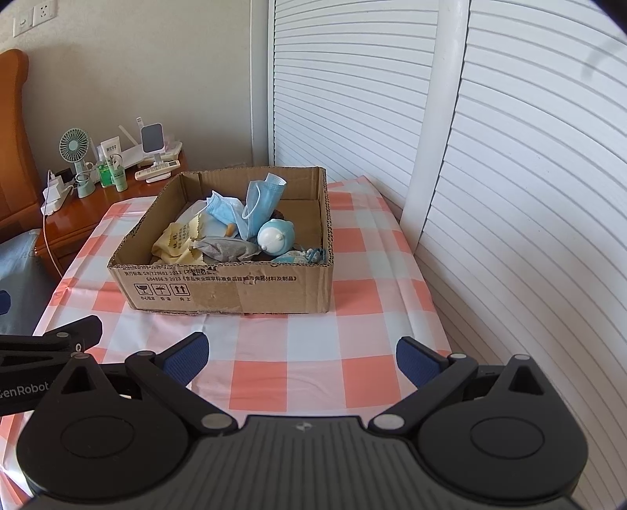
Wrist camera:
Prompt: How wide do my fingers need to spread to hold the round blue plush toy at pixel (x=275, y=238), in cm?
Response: ~4.6 centimeters

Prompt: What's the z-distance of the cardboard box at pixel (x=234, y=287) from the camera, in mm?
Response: ~296 millimeters

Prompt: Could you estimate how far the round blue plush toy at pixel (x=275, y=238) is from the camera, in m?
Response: ~0.349 meters

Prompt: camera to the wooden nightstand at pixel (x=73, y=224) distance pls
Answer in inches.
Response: ~22.5 inches

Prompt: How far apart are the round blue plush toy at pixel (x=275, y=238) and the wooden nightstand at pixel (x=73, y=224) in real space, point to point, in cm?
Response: ~61.0 centimeters

